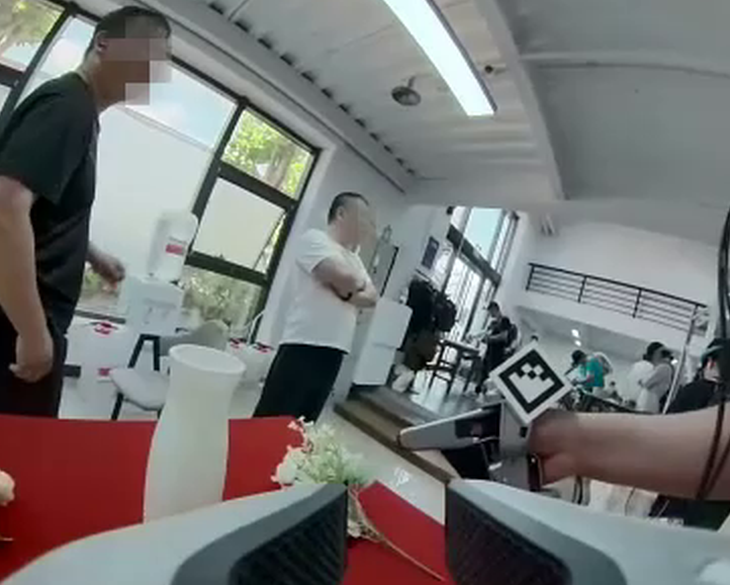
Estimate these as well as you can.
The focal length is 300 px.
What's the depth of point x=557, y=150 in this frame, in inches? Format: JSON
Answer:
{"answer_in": 82.1}
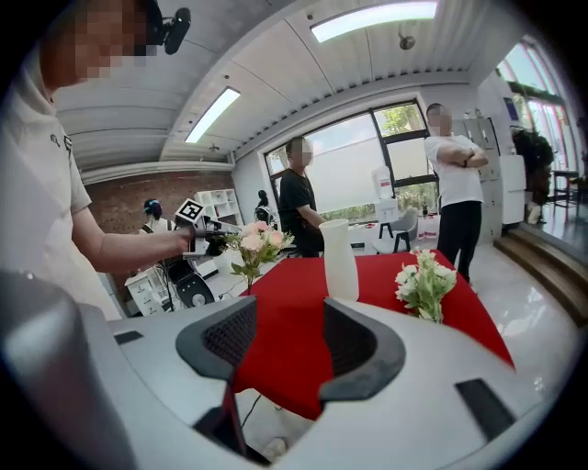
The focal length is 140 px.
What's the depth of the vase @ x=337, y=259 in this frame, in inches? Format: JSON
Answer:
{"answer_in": 13.4}
